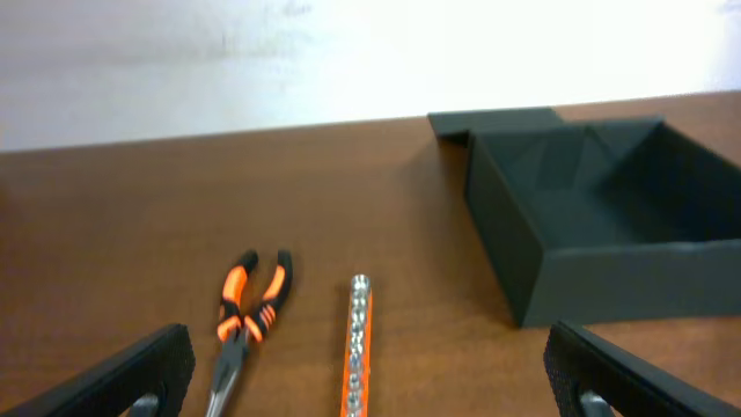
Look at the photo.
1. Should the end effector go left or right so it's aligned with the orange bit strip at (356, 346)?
Left
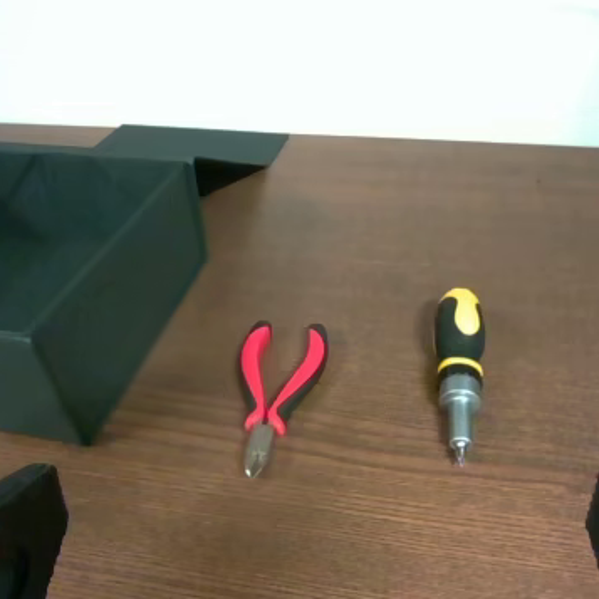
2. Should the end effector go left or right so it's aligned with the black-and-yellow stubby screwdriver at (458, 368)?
Right
